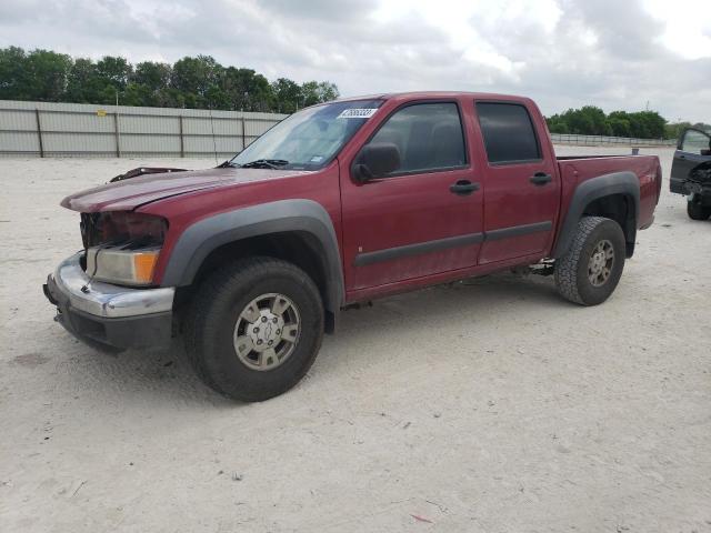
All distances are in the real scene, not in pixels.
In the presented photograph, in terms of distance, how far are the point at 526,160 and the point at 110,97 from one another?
243 ft

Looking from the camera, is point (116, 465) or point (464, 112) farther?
point (464, 112)

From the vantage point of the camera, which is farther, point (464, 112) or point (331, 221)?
point (464, 112)

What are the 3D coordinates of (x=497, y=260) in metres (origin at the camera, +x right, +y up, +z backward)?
(1.11, 0.05, -4.46)

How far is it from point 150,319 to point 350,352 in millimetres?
1583

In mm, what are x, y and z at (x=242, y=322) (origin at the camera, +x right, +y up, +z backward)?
(-629, -313, -3178)

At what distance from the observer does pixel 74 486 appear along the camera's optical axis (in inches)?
99.1

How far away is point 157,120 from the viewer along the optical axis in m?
29.9

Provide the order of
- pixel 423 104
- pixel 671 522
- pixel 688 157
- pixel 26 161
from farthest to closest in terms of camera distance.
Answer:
pixel 26 161, pixel 688 157, pixel 423 104, pixel 671 522

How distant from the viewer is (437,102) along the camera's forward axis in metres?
4.09

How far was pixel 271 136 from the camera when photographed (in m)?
4.52

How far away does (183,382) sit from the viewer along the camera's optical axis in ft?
11.7

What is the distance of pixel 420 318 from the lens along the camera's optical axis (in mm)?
4773

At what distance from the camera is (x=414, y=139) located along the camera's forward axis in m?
3.93

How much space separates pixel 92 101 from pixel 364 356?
7892 centimetres

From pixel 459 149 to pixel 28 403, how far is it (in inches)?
126

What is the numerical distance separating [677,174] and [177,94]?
76637mm

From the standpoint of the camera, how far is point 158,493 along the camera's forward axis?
2482mm

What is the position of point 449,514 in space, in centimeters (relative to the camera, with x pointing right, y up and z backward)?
(39, -103, -236)

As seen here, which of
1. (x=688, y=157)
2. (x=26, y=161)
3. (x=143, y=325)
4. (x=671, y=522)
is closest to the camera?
(x=671, y=522)

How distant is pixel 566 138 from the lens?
71312 mm

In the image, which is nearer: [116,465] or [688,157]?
[116,465]

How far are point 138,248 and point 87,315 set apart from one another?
1.43ft
